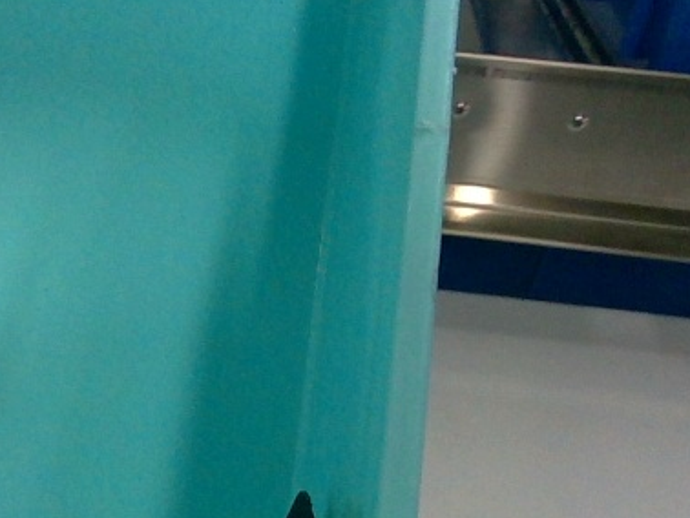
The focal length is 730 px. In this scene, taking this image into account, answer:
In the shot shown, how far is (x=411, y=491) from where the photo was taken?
0.246 feet

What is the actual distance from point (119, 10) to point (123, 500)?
13.4 centimetres

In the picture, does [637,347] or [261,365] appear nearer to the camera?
[261,365]

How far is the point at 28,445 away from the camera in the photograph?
0.546ft

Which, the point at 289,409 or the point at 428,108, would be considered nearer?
the point at 428,108

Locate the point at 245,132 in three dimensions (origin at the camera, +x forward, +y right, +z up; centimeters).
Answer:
(20.1, -2.7, 3.4)

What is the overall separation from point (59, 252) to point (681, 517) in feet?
1.216

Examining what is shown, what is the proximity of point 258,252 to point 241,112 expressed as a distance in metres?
0.040

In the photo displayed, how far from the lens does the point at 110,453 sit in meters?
0.168

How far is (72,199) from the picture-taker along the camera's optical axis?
0.189 metres

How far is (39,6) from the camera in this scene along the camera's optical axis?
0.674 feet

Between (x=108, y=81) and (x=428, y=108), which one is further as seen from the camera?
(x=108, y=81)

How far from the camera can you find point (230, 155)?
0.198 metres

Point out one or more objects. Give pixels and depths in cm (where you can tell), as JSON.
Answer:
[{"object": "shelf", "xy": [639, 166], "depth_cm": 39.8}, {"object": "bin", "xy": [384, 258]}]

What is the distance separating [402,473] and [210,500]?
0.338 feet

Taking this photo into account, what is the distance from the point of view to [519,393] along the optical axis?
0.458 m

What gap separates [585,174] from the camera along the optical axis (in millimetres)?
402

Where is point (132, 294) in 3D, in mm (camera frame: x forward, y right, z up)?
(183, -54, -9)
